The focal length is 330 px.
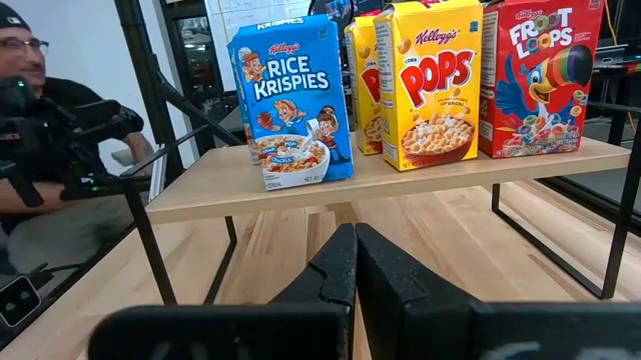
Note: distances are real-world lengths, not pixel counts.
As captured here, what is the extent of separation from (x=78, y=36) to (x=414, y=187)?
2581mm

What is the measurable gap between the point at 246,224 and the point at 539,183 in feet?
1.675

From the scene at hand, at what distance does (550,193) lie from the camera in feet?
1.718

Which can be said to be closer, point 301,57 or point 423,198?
point 301,57

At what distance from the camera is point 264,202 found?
258 mm

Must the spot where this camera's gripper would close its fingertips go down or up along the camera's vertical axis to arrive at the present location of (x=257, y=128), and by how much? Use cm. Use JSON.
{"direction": "up", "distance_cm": 5.8}

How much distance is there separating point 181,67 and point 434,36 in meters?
3.992

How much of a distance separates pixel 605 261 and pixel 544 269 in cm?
6.9

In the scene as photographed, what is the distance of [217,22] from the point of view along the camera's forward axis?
139.48 inches

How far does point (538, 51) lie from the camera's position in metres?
0.247

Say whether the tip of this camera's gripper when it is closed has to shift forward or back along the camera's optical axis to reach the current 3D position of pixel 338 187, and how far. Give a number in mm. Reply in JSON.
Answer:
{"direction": "forward", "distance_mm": 151}

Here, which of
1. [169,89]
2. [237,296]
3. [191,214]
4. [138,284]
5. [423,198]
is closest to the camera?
[191,214]

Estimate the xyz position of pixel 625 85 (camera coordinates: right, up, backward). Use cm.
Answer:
(250.0, 79.4, -269.3)

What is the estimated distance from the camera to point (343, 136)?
258 mm

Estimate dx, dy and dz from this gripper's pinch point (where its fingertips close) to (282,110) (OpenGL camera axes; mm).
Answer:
(-45, 72, -140)

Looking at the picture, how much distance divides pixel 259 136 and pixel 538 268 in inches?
13.23

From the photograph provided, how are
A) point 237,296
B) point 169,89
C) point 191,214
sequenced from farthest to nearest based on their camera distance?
point 169,89 > point 237,296 > point 191,214

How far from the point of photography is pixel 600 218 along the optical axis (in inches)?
17.26

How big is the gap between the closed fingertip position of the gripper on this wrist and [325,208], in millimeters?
463

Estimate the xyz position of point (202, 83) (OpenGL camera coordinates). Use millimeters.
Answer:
(-1431, 1110, -3698)

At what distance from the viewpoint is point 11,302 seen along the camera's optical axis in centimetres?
35.2

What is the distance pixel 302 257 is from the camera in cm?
43.6

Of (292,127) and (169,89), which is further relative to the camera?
(169,89)

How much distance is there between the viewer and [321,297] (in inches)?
2.33

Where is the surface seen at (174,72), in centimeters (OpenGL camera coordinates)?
(-170.2, 120.0, -358.3)

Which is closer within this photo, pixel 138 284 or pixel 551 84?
pixel 551 84

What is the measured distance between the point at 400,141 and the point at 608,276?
9.53 inches
